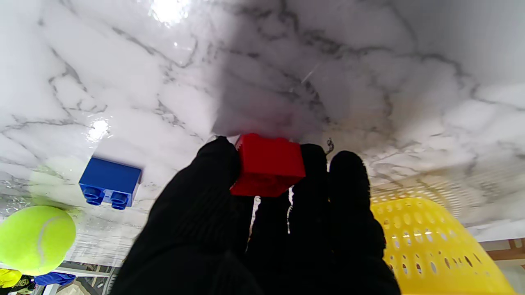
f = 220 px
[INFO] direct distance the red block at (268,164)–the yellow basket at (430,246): 0.117 meters
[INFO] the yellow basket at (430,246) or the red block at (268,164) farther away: the yellow basket
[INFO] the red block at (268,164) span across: 0.034 meters
